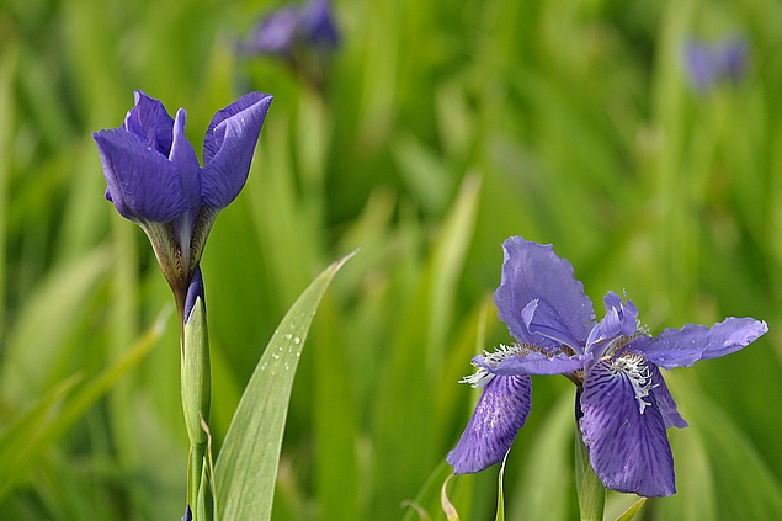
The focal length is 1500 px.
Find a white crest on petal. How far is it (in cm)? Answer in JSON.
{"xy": [494, 361], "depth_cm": 42.8}
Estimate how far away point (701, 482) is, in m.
0.607
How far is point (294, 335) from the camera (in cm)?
48.4
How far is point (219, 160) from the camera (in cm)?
42.9
